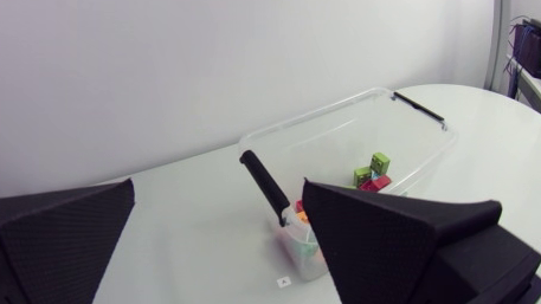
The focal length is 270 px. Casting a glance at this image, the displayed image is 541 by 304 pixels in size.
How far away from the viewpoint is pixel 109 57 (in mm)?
436

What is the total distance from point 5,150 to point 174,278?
527mm

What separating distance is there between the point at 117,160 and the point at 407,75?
930mm

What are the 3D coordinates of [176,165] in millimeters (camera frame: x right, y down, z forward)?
(-221, 34, 614)

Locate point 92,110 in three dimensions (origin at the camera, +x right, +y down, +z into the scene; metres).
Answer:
(-0.377, -0.082, 0.478)

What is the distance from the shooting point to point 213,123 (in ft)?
2.039

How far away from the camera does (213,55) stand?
0.529m

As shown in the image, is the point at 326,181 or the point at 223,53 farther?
the point at 223,53

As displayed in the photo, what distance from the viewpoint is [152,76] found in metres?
0.497

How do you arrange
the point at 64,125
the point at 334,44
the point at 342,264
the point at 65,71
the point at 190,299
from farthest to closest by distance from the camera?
the point at 334,44
the point at 64,125
the point at 65,71
the point at 190,299
the point at 342,264

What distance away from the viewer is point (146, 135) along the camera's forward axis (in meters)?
0.567

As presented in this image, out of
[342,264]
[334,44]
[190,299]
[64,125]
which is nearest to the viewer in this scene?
[342,264]

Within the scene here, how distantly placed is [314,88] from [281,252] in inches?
17.07

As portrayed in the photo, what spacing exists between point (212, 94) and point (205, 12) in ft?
0.603

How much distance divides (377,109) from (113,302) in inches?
21.81

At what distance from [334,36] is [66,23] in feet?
2.018

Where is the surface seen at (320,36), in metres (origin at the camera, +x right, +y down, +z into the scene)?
(0.131, -0.278, 0.609)

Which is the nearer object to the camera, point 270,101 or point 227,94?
point 227,94

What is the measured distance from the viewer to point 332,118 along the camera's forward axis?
42.1 cm

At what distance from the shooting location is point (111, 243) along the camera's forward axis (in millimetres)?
77

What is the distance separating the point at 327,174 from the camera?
18.37 inches

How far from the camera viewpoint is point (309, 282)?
1.208 feet

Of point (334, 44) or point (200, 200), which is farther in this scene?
point (334, 44)
